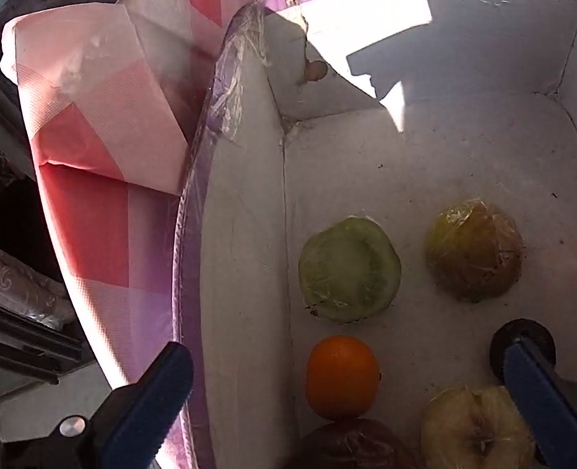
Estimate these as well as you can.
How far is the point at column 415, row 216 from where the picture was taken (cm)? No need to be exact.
around 24 cm
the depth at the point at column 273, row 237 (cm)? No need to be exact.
around 24 cm
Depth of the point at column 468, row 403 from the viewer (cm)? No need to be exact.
around 16 cm
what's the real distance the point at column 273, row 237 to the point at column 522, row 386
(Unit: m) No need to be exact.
around 0.17 m
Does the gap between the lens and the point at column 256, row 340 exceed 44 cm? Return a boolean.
false
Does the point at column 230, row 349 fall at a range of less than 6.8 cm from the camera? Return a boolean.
false
